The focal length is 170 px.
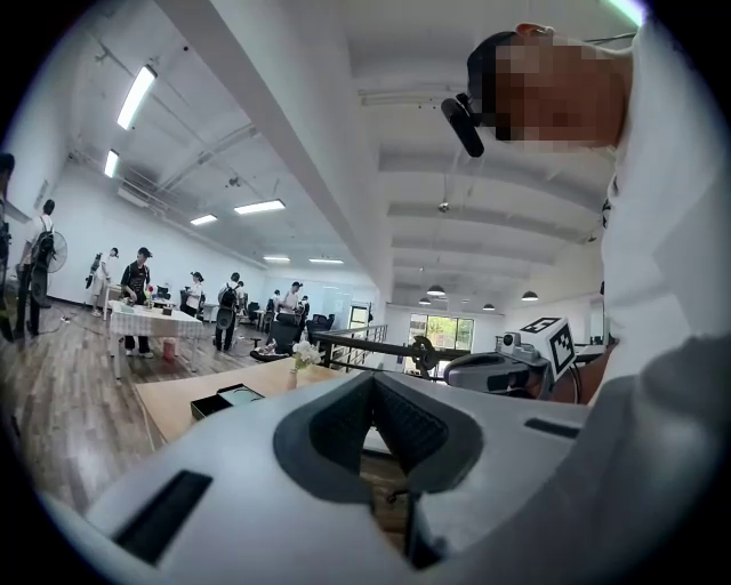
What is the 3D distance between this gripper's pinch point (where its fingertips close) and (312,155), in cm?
128.7

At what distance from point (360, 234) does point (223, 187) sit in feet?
12.347

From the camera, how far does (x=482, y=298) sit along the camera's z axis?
18.277ft

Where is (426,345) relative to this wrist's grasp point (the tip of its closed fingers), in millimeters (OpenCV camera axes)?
(332, 272, 827)

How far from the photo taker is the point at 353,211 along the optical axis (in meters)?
1.834

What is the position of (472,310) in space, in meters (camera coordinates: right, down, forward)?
(3.673, 0.743, 5.491)

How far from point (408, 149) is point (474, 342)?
5775 mm

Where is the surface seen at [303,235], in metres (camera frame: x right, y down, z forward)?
(-2.091, -1.739, 5.324)

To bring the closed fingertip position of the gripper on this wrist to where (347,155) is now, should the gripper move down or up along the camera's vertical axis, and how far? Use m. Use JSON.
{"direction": "up", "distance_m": 1.329}

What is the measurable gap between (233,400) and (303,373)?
26.05 inches

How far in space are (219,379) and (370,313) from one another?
4804 millimetres

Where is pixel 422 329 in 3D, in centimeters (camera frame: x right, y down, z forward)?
(178.5, 132.7, 541.7)

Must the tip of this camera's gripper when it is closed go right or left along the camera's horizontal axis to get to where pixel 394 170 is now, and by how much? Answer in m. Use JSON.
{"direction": "right", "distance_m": 0.422}

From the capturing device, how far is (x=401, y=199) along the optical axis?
11.125 ft

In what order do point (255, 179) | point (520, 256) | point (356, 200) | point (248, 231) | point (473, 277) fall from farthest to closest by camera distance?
point (473, 277), point (248, 231), point (520, 256), point (255, 179), point (356, 200)

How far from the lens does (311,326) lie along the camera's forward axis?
118.51 inches

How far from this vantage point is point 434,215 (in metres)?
3.528

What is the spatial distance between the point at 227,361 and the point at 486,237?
643.0 centimetres

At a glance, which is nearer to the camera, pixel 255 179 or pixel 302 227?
pixel 255 179

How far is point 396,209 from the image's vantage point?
369.2 centimetres

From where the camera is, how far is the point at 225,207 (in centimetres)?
376.8

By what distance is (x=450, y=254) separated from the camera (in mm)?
5039

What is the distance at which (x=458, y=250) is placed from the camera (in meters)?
4.640

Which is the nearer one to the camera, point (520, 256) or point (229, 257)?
point (520, 256)

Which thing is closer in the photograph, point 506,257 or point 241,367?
point 241,367

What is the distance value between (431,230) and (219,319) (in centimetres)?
542.2

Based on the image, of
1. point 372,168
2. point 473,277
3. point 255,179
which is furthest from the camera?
point 473,277
